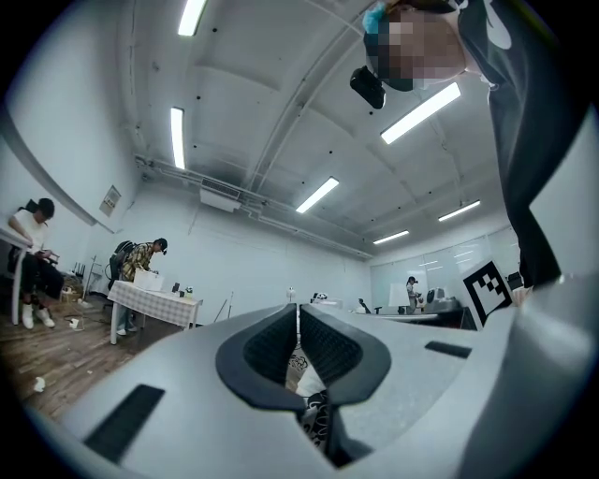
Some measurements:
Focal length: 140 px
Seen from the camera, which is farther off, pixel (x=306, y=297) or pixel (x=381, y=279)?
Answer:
Of pixel (x=306, y=297) and pixel (x=381, y=279), the one farther from the camera is pixel (x=381, y=279).
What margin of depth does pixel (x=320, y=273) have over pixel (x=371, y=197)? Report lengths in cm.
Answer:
In this image, pixel (x=320, y=273) is behind pixel (x=371, y=197) by roughly 79 cm.
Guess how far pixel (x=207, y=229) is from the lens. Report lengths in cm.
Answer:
Looking through the camera, pixel (x=207, y=229) is about 317 cm away.
